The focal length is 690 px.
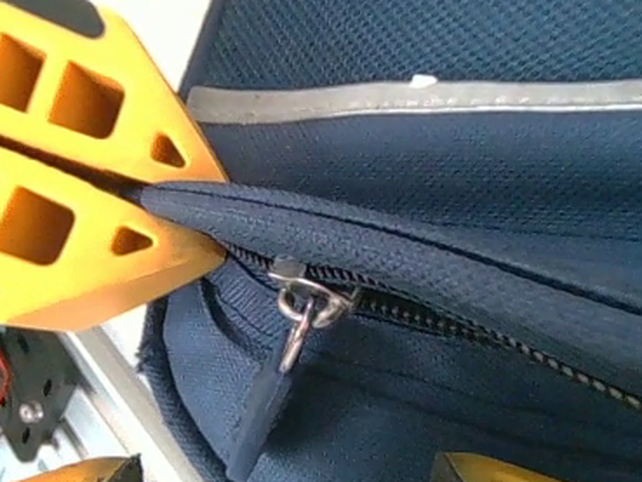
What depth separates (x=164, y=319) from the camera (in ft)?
0.45

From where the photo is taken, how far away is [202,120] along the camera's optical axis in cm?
14.8

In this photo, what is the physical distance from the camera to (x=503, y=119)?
0.354ft

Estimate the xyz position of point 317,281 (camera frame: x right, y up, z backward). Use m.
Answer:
(-0.001, -0.006, -0.096)

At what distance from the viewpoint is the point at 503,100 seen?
109mm

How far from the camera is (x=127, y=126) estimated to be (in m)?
0.11

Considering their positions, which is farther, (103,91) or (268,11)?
(268,11)

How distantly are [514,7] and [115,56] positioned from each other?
2.60 inches

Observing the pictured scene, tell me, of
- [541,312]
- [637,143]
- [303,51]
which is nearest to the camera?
[541,312]

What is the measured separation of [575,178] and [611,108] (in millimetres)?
11

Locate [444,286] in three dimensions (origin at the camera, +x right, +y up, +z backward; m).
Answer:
(0.013, -0.005, -0.073)

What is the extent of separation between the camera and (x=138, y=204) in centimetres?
10.9

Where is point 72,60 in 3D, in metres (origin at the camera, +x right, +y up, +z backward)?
(-0.039, 0.028, -0.105)

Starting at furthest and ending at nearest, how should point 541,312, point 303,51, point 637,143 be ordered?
point 303,51 > point 637,143 > point 541,312

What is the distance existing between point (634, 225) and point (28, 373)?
0.36 meters

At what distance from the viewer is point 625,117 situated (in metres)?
0.10

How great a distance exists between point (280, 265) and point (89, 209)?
0.03 m

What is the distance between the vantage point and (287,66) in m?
0.14

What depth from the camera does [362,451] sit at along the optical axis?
0.369 ft

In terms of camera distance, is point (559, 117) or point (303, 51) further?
point (303, 51)

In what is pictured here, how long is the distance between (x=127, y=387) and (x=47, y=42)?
265 mm

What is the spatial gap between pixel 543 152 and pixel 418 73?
0.03 metres
